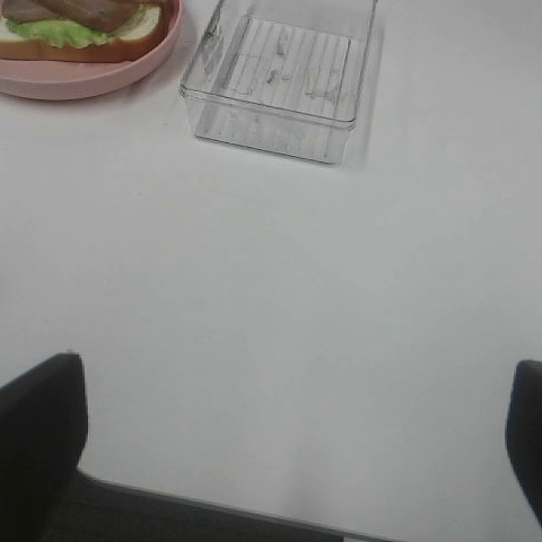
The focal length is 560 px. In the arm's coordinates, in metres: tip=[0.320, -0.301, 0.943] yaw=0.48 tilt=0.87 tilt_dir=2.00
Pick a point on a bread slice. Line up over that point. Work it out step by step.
Bread slice: at (138, 40)
Spot straight below the gripper: (269, 498)
Error right in the picture ≈ -0.116 m
Error up in the picture ≈ 0.350 m
Picture right, in the arm's axes = (cos(yaw), sin(yaw)) = (cos(0.48), sin(0.48)) = (0.887, 0.462)
Picture up, in the arm's axes = (-sin(yaw), cos(yaw)) = (-0.462, 0.887)
Move = error right × picture right + error up × picture up = -0.116 × (0.887, 0.462) + 0.350 × (-0.462, 0.887) = (-0.265, 0.257) m
Target = tip + move = (0.320, -0.301) + (-0.265, 0.257) = (0.055, -0.044) m
Distance to move = √((-0.265)² + 0.257²) = 0.369 m
Already lined up (within 0.02 m)? 0.369 ≥ 0.02, so no
